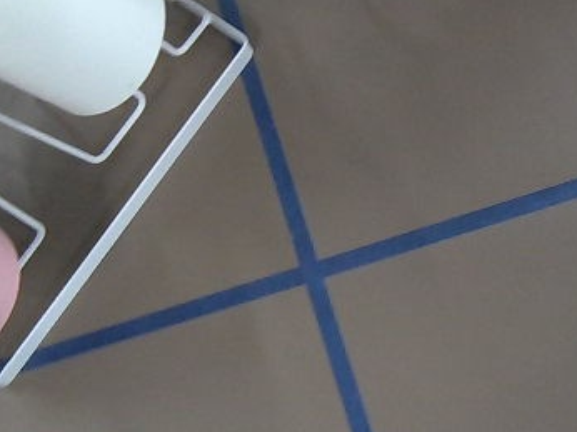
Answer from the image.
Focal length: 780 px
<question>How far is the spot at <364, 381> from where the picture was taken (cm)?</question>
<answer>38.4 cm</answer>
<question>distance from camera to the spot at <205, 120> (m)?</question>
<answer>0.428 m</answer>
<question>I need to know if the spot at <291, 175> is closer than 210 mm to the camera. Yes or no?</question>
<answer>no</answer>
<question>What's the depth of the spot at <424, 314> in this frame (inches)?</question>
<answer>15.2 in</answer>
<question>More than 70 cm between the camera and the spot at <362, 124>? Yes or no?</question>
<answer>no</answer>
